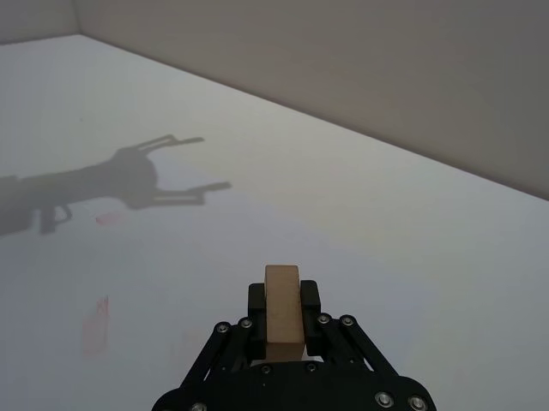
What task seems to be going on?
Gripping a wooden block
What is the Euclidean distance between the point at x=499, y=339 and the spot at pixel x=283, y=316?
about 15.9 centimetres
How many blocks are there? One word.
One
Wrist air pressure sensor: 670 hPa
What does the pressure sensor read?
670 hPa
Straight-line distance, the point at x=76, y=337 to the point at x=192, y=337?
about 6.8 centimetres
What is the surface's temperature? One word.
Unknown
